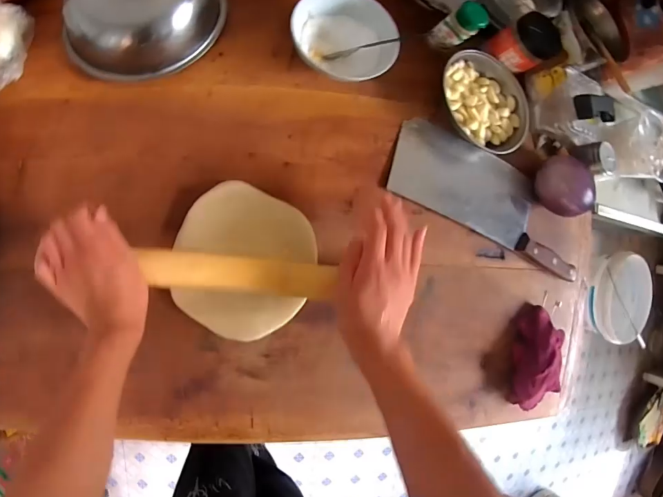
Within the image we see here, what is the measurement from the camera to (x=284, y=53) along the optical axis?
1.604 feet

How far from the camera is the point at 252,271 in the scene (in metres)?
0.423

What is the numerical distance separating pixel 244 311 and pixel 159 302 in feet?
0.323

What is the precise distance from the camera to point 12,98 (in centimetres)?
40.1

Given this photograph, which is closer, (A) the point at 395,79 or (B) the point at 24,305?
(B) the point at 24,305

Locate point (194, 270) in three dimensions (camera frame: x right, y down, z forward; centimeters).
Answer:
(-13.6, 2.1, 41.1)

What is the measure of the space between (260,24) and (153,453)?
3.899ft

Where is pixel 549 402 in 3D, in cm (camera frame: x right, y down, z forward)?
(38.1, 23.9, 62.0)

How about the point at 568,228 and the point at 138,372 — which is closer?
the point at 138,372

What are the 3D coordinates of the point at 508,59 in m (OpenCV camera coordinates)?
(0.250, -0.262, 0.509)

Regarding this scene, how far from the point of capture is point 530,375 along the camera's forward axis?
54.5 cm

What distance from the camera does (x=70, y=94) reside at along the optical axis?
42.1cm

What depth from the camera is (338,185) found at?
1.657 feet

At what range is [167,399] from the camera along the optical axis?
1.514 feet

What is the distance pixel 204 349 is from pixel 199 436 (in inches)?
4.60

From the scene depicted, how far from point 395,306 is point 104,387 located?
0.932 ft

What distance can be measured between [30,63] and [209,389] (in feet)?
1.580

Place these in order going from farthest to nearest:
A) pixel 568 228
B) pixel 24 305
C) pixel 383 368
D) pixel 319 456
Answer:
1. pixel 319 456
2. pixel 568 228
3. pixel 24 305
4. pixel 383 368

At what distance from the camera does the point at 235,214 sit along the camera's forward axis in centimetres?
45.5

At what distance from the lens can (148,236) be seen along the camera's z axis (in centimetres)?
45.0

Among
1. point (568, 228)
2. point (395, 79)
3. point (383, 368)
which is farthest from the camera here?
point (568, 228)

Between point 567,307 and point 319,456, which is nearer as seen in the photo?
point 567,307

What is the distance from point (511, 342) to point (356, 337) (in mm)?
312
